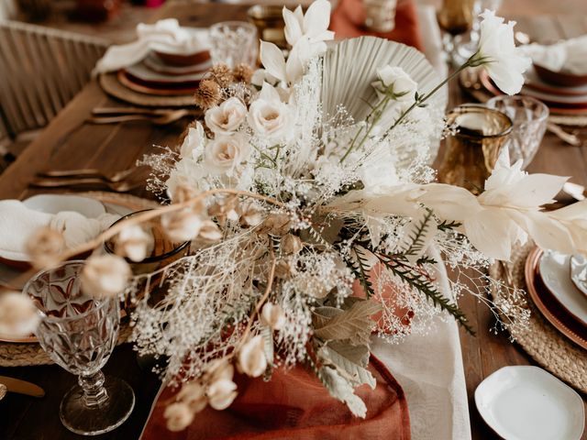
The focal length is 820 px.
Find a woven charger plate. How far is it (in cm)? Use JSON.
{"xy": [140, 97], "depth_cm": 175.0}
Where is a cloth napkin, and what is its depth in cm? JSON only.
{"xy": [154, 41], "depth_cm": 178.7}
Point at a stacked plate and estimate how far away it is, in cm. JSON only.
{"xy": [166, 73], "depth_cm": 178.6}
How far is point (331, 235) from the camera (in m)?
1.099
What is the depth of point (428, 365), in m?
1.158
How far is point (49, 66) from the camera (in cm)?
205.3
